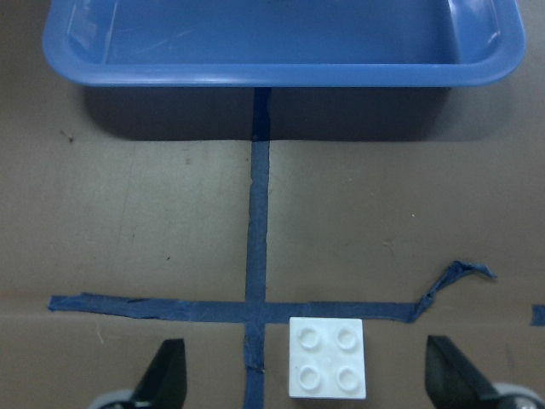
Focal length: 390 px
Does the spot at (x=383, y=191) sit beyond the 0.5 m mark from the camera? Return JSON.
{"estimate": false}

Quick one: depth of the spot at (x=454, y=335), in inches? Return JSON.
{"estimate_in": 7.4}

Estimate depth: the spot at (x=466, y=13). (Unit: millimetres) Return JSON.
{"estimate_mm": 244}

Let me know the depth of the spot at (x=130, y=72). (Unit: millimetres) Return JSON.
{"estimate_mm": 203}

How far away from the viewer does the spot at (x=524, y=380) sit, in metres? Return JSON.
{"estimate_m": 0.181}

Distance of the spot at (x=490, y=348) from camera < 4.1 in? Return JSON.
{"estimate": false}

